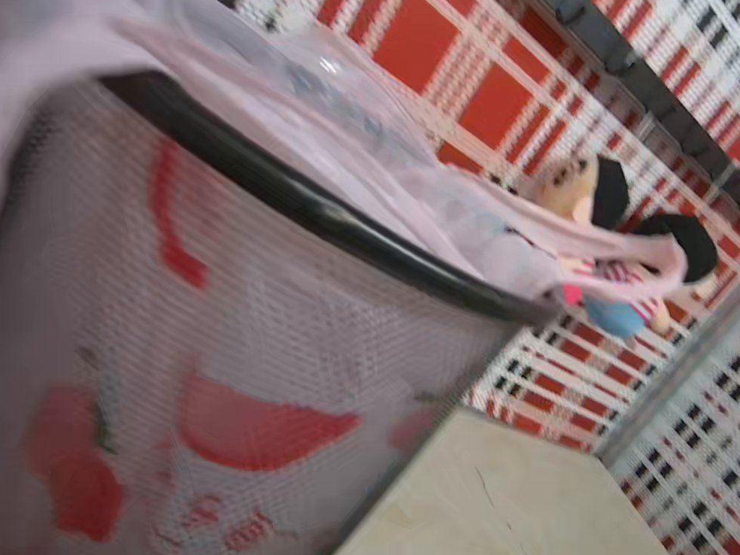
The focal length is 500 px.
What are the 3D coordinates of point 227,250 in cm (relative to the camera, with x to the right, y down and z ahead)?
(-3.5, -0.6, 13.2)

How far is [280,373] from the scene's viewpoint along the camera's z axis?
5.78 inches

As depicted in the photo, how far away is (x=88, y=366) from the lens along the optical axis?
157 millimetres

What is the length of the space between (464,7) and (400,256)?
18.50 inches

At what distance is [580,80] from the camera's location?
574mm

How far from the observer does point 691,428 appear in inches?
31.03

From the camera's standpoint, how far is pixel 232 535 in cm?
17.9

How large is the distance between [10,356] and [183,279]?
0.252 feet

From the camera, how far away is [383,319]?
14.1 centimetres

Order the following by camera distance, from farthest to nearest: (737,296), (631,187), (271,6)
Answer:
(737,296) > (631,187) > (271,6)

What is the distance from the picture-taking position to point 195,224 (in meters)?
0.130

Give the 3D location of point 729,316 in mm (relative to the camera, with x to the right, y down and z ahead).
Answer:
(598, 62, 786)

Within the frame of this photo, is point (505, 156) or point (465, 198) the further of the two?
point (505, 156)

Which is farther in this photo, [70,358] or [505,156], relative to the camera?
[505,156]

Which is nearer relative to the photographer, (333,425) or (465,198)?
(333,425)

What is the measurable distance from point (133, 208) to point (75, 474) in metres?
0.096

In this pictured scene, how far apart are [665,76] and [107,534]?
0.670 m

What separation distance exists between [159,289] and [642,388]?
0.907 meters

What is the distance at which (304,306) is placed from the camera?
0.137 metres

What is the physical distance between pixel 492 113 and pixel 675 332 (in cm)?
51.4

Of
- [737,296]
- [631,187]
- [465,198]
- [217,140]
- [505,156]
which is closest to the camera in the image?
[217,140]

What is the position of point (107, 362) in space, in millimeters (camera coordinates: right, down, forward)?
(-75, 24, 154)

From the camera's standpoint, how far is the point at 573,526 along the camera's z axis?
60.4 centimetres
